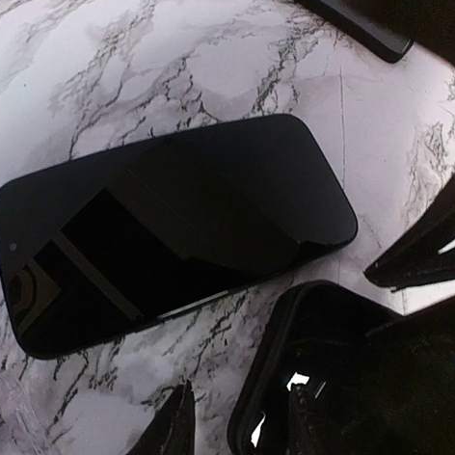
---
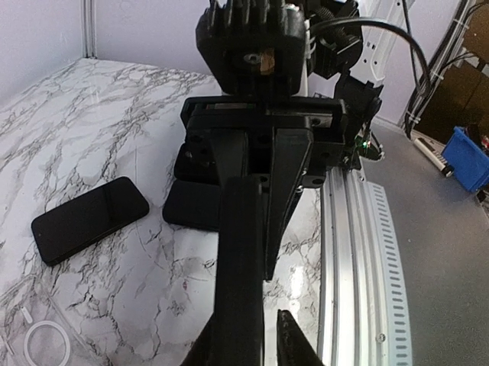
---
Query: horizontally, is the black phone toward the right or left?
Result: Left
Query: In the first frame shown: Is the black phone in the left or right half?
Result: Left
